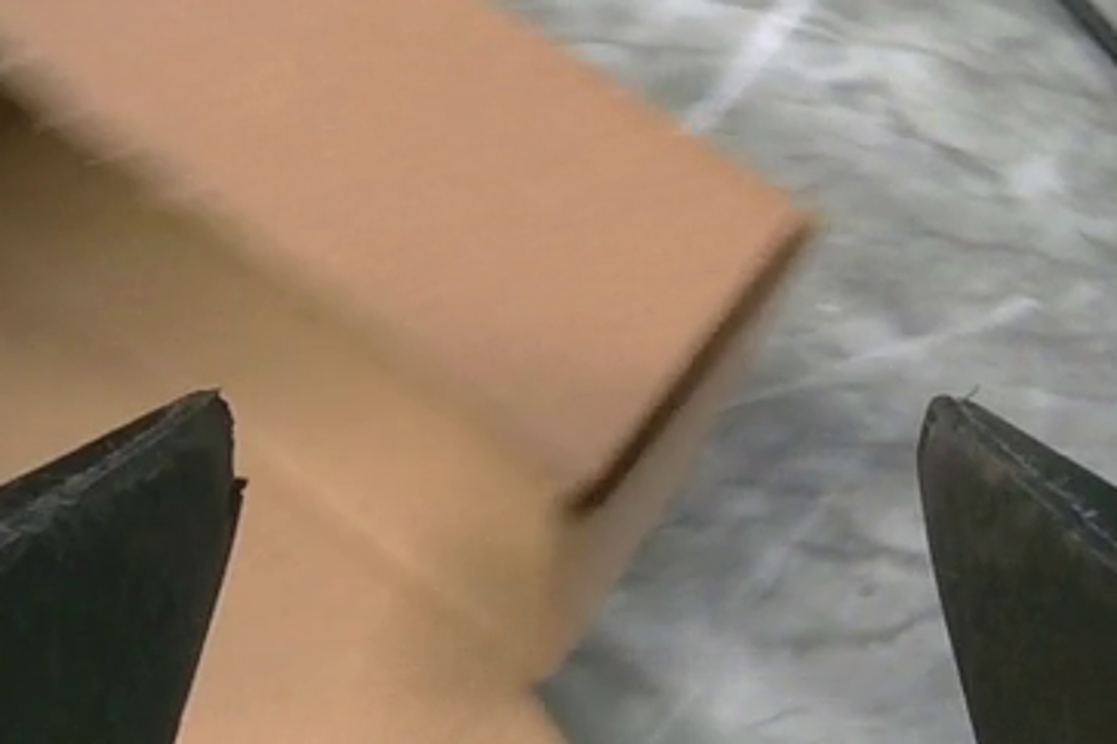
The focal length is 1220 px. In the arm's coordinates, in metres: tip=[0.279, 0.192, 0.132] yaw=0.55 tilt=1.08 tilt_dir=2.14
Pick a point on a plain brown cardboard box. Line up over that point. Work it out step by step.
Plain brown cardboard box: pixel (213, 142)
Spot straight below the gripper: (573, 426)
Error right in the picture ≈ -0.049 m
Error up in the picture ≈ 0.037 m
Picture right, in the arm's axes = (cos(yaw), sin(yaw)) = (cos(0.55), sin(0.55)) = (0.853, 0.523)
Picture up, in the arm's axes = (-sin(yaw), cos(yaw)) = (-0.523, 0.853)
Move = error right × picture right + error up × picture up = -0.049 × (0.853, 0.523) + 0.037 × (-0.523, 0.853) = (-0.061, 0.006) m
Target = tip + move = (0.279, 0.192) + (-0.061, 0.006) = (0.218, 0.198) m
Distance to move = √((-0.061)² + 0.006²) = 0.061 m
Lined up to begin with (within 0.02 m)? 0.061 ≥ 0.02, so no
